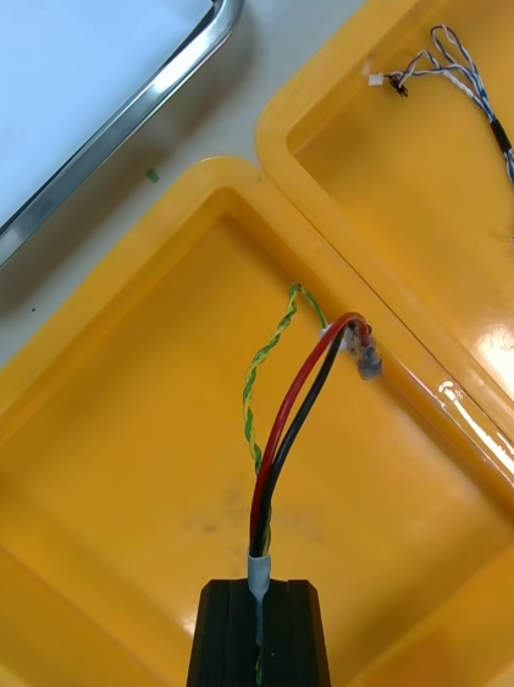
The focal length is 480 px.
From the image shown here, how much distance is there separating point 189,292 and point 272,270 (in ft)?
0.17

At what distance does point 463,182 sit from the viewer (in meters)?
0.29

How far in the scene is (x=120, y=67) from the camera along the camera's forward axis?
278 millimetres

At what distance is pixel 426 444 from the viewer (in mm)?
318

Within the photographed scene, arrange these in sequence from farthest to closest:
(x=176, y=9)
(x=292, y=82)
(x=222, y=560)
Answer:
(x=222, y=560) > (x=176, y=9) > (x=292, y=82)

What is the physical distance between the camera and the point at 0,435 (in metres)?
0.30

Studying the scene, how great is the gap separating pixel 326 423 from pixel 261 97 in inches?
8.00

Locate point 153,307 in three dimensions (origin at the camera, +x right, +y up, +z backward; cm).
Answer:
(-6.4, 2.2, -30.0)

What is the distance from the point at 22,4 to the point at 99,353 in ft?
0.65

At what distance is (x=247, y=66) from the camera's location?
28.3 centimetres

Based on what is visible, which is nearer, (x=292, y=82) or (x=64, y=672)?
(x=292, y=82)

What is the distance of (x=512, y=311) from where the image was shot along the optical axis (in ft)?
1.01

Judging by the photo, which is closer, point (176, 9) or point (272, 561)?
point (176, 9)

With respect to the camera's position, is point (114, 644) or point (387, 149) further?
point (114, 644)

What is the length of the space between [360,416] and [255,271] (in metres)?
0.12

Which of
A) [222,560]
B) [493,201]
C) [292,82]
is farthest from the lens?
[222,560]

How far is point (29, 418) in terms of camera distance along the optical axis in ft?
1.01

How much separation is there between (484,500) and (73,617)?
11.50 inches

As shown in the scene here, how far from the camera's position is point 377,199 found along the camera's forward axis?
0.29 metres

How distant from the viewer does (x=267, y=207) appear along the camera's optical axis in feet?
0.76

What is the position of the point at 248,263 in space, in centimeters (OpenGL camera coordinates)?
(-0.5, 4.9, -29.8)

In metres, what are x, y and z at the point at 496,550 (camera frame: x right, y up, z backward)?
(0.169, -0.147, -0.332)

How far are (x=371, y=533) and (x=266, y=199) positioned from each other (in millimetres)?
233
